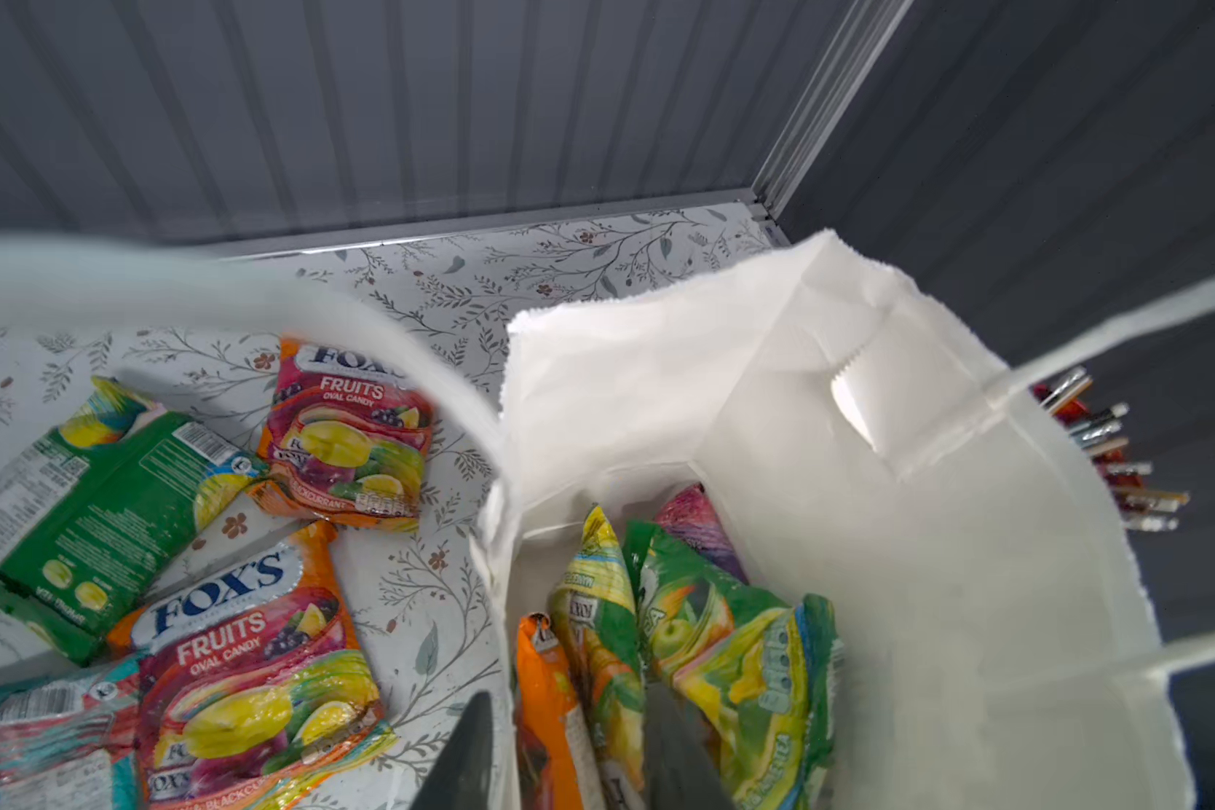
estimated width of the small packet at pixel [346, 432]:
11.6 cm.
the green packet at pixel [60, 538] distance from the small packet at pixel [346, 432]:
17.1 cm.
the small packet at pixel [346, 432] camera depth:
35.0 cm.
